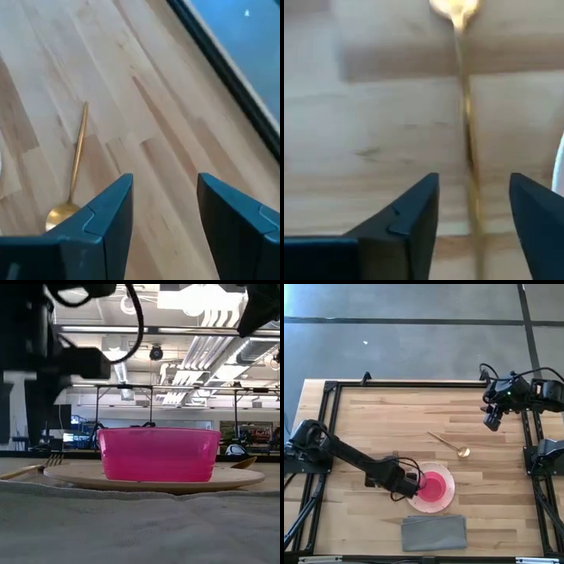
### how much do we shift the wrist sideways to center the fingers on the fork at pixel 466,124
left 0.5 cm

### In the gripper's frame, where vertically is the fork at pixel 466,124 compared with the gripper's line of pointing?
up 1.8 cm

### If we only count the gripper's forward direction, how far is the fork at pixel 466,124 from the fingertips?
approx. 3.4 cm

